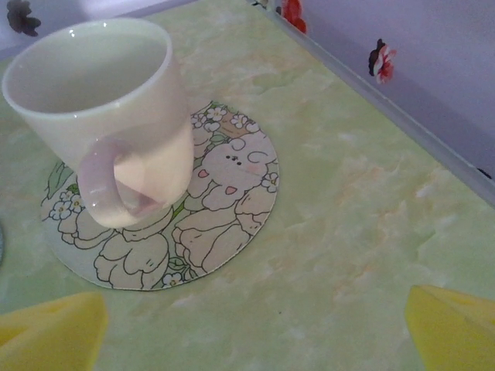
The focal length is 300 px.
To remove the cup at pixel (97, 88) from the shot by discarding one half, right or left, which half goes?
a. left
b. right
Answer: a
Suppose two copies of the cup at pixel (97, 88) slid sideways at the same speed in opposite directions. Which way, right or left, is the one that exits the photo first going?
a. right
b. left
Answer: b
